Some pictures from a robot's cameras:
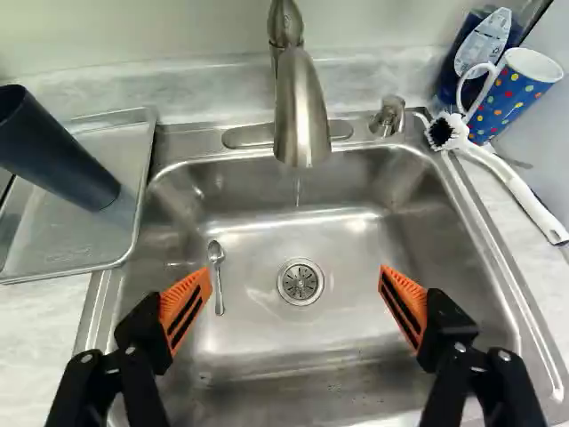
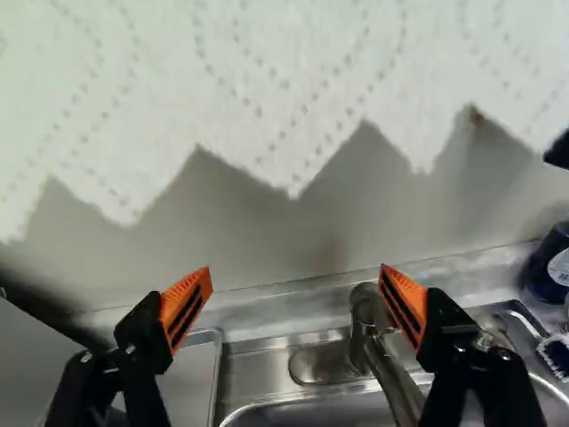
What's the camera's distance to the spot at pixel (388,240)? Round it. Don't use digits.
Thirty-five centimetres

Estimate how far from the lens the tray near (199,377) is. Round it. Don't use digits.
Thirty-seven centimetres

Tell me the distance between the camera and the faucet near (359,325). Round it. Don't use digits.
Twenty-six centimetres

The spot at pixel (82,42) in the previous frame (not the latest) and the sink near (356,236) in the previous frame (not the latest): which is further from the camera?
The sink near (356,236) in the previous frame (not the latest)

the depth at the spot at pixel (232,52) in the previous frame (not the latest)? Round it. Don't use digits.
Thirty-eight centimetres

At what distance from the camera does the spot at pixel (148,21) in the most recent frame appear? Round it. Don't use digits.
Seventeen centimetres

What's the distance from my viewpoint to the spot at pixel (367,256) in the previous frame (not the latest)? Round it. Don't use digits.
Fifty-four centimetres

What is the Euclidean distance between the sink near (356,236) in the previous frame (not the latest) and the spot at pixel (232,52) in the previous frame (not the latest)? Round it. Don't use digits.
Forty-eight centimetres

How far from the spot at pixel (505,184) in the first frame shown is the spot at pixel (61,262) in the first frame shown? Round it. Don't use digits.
Seventy-four centimetres

